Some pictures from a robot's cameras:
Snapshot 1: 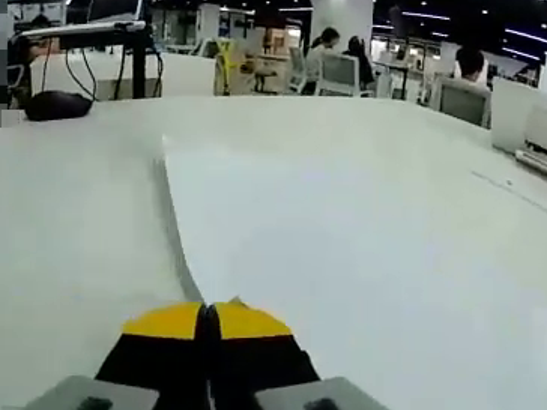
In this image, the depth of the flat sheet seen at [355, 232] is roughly 20.8 centimetres.
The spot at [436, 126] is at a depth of 64.2 centimetres.
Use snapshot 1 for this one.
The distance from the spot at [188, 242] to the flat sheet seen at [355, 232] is 10.8 centimetres.
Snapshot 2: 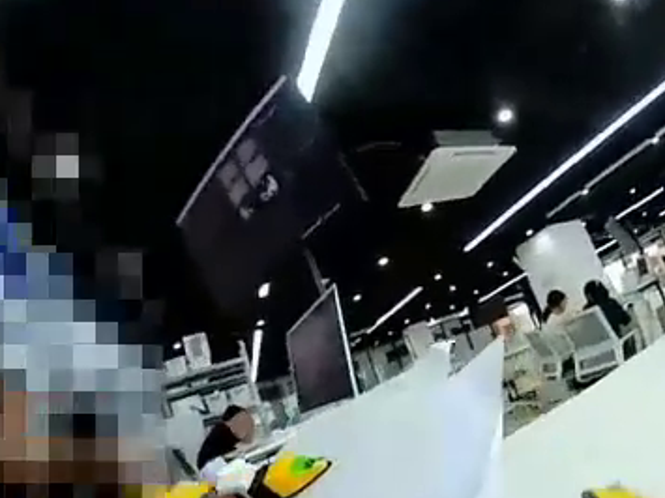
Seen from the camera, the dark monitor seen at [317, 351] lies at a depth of 85.7 centimetres.
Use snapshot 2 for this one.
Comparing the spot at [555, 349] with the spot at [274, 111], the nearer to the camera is the spot at [274, 111].
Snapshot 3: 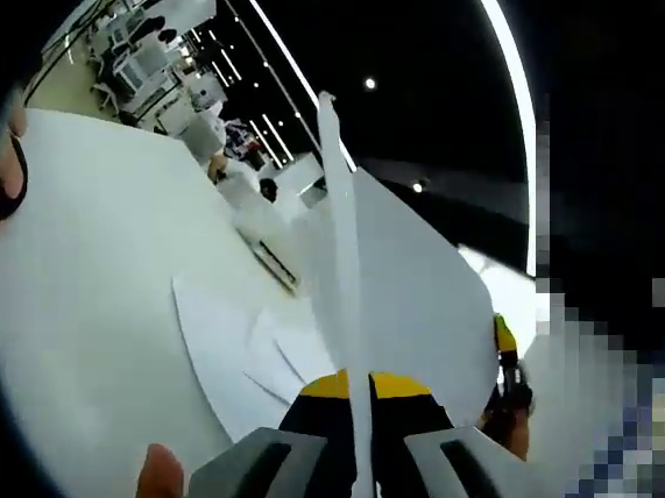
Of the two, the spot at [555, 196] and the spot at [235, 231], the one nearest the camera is the spot at [235, 231].
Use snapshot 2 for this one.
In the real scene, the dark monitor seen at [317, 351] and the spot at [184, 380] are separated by 433.8 centimetres, point to point.
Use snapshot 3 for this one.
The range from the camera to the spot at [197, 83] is 455.3 centimetres.
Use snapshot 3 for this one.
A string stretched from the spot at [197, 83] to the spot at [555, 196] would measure 748.4 centimetres.
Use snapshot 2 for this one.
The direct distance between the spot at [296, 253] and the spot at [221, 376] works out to 422.8 centimetres.
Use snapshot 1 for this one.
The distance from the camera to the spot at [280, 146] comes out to 34.9 centimetres.
